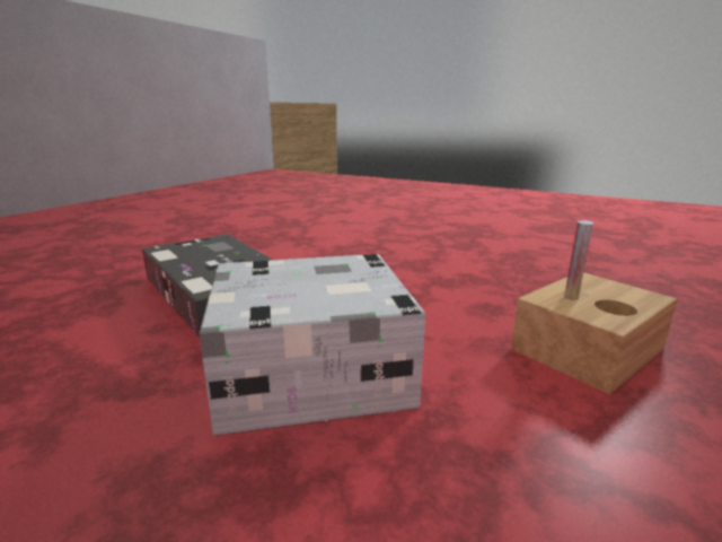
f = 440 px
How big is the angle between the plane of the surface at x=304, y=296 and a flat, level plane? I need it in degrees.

0 degrees

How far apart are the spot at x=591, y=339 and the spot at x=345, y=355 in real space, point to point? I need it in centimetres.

13.8 centimeters

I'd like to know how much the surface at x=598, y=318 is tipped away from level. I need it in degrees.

0 degrees

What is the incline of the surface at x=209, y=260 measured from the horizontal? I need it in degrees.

0 degrees

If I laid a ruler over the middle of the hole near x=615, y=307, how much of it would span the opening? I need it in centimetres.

2.3 centimeters

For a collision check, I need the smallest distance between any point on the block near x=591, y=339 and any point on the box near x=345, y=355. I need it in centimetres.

7.8 centimeters

